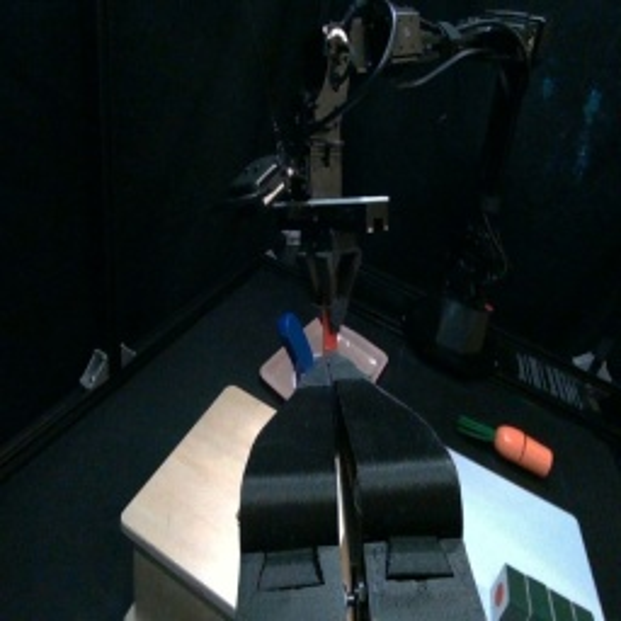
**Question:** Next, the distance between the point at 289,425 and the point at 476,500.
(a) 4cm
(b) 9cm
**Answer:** (a) 4cm

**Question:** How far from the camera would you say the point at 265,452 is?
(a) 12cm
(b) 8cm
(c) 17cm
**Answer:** (b) 8cm

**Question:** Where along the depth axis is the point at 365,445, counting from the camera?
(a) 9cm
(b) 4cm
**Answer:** (a) 9cm

